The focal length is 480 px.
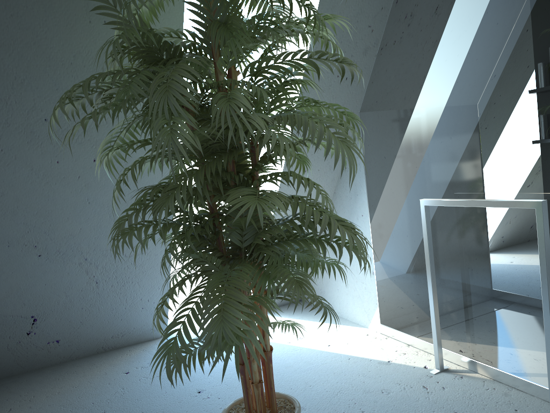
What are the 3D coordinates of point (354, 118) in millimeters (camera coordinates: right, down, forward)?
(282, -313, 1696)

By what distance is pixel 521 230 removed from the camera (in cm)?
198

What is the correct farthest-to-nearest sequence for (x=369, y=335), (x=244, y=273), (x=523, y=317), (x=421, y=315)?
(x=369, y=335) > (x=421, y=315) > (x=523, y=317) > (x=244, y=273)

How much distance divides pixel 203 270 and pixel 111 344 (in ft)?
6.29

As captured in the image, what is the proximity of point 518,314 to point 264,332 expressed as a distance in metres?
1.17

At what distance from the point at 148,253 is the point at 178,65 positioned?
68.9 inches

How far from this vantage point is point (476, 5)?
2021 millimetres

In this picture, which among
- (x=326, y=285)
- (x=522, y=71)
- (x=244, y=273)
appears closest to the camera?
(x=244, y=273)

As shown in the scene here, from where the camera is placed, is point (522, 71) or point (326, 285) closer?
point (522, 71)

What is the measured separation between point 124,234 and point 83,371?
1.93m

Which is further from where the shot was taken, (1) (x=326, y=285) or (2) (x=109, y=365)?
(1) (x=326, y=285)

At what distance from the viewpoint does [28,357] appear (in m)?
2.94

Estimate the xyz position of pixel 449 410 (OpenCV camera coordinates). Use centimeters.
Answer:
(74, 86, 201)

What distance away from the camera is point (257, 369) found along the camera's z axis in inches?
63.0

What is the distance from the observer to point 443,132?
2.28m

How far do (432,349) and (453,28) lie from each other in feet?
5.32

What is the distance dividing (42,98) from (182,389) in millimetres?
1580

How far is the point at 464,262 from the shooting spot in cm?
228

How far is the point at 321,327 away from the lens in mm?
3196

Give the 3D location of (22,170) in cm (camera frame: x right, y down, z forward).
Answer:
(-115, -16, 218)

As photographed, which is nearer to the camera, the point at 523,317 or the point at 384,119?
the point at 523,317

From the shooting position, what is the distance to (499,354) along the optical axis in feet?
7.13

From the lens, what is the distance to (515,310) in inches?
81.3
